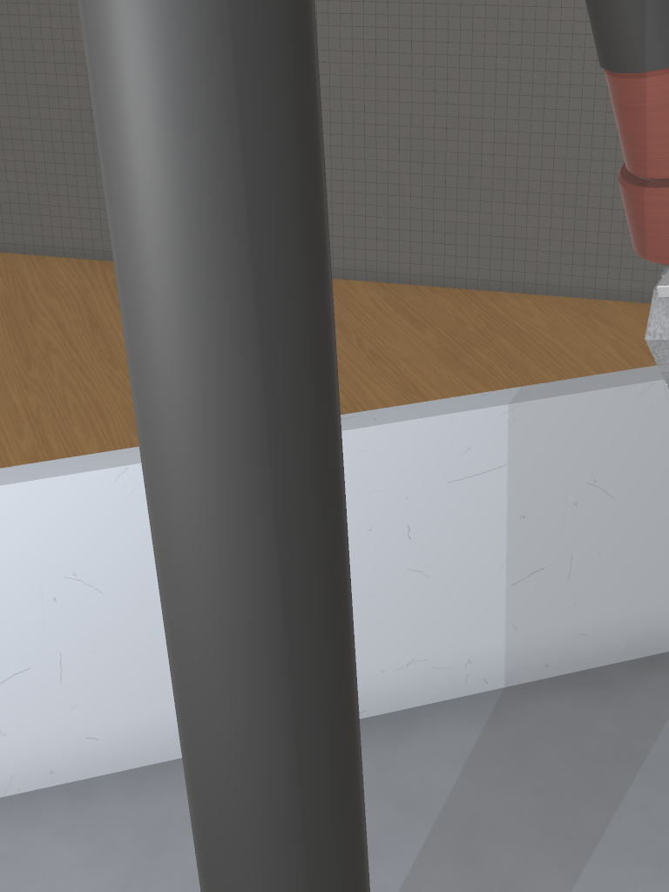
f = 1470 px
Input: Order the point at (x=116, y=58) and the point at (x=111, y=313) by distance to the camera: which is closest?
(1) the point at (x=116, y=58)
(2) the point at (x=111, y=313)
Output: 1
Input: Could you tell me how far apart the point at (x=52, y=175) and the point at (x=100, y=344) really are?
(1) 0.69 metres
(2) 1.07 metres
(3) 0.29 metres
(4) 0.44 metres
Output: 1
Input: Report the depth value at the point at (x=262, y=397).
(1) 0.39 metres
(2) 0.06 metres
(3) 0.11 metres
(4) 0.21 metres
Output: 1
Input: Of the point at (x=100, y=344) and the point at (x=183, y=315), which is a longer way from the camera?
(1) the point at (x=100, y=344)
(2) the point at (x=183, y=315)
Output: 1
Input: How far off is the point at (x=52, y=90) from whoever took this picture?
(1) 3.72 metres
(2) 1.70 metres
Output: 1
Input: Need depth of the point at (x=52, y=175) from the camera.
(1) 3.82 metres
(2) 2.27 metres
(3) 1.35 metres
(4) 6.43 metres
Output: 1
